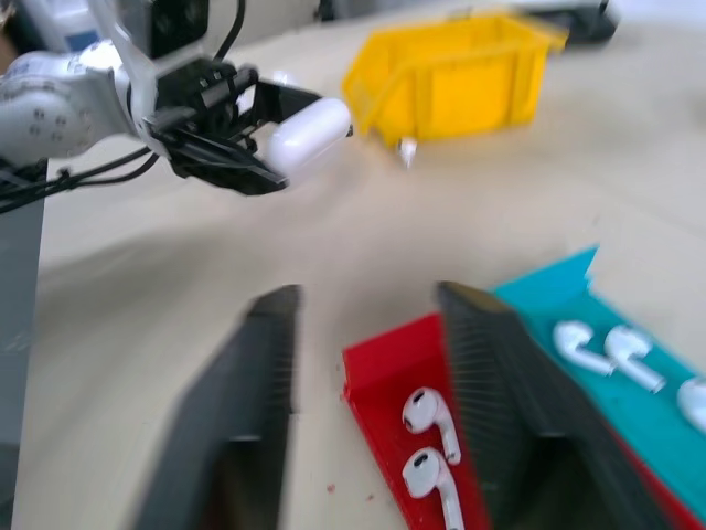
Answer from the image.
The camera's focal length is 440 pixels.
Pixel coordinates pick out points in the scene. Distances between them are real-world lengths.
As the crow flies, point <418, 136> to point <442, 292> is 0.331 m.
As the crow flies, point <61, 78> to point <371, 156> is 0.242 m.
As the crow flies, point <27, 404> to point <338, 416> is 0.172 m.
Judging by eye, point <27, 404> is 0.234 m from the camera.
